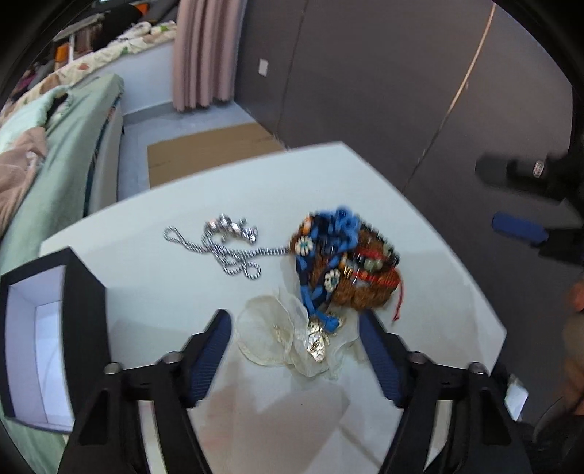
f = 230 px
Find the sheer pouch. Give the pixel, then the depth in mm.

<272, 334>, 150 millimeters

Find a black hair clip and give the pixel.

No black hair clip in view

